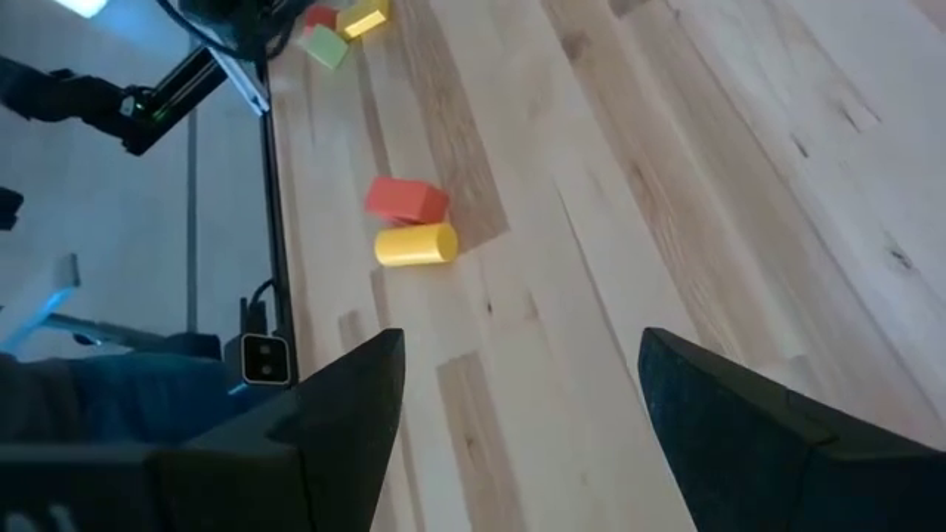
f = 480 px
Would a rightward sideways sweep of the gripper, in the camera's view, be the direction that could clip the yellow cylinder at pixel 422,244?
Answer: No.
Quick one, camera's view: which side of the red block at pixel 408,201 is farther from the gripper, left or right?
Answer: Left.
